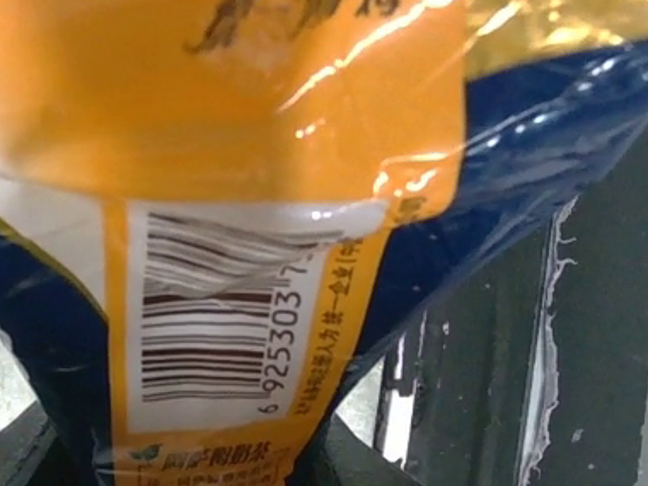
Question: Need to know if the spot at <599, 217> is further from the camera than the spot at <374, 178>. Write 1 for yes and 0 for no.
Answer: 1

Question: How far are the spot at <589, 393> and the spot at <374, 178> from each other?
Answer: Approximately 31.0 cm

Question: From the camera, how far is the spot at <437, 464>?
Answer: Approximately 31.7 cm

Question: Give me the depth of the spot at <474, 336>.
Answer: Approximately 32.7 cm

